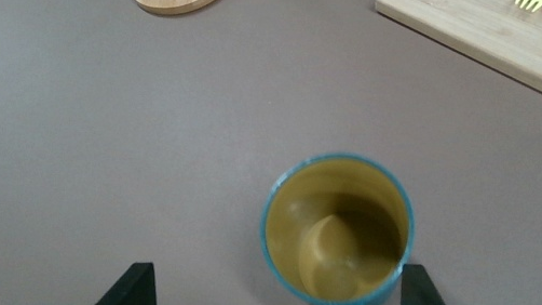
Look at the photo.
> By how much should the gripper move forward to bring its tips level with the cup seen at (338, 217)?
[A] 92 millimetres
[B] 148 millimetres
[B]
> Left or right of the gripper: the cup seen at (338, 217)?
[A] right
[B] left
[A]
